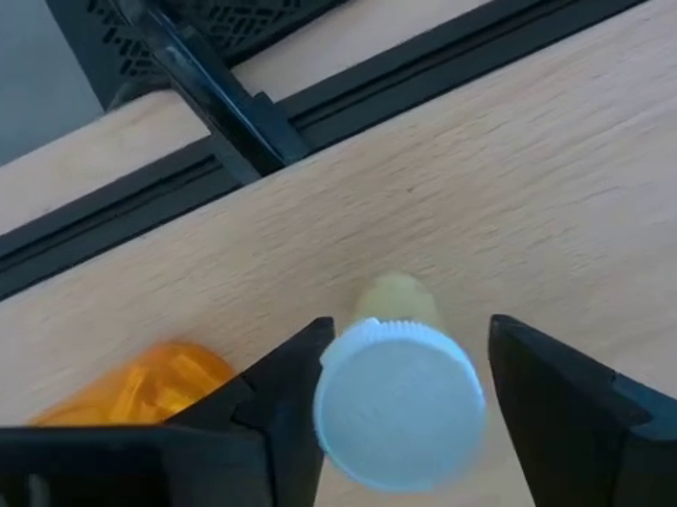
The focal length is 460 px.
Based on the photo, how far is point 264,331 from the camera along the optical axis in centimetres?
13.2

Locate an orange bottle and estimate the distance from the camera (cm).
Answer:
(138, 387), 13.3 cm

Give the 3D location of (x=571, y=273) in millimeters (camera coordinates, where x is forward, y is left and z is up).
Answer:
(120, -63, -6)

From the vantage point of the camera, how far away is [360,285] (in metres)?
0.13

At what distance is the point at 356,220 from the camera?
0.408 ft

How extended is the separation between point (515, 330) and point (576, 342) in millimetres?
43

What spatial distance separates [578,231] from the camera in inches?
4.64

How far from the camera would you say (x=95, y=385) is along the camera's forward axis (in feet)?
0.46

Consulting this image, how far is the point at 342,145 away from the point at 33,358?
11.4 cm

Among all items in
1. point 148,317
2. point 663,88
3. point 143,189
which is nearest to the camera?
point 663,88

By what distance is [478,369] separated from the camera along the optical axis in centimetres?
12.6

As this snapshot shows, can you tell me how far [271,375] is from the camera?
75 mm

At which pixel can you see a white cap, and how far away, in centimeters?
[399, 409], 6.8 centimeters

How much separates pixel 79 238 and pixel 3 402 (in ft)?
0.19

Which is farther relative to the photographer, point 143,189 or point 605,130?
point 143,189

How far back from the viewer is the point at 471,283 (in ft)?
0.40

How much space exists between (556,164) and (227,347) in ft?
0.34

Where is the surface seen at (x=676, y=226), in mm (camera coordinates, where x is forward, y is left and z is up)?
(115, -90, 7)

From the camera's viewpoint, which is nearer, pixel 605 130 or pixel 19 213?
pixel 605 130
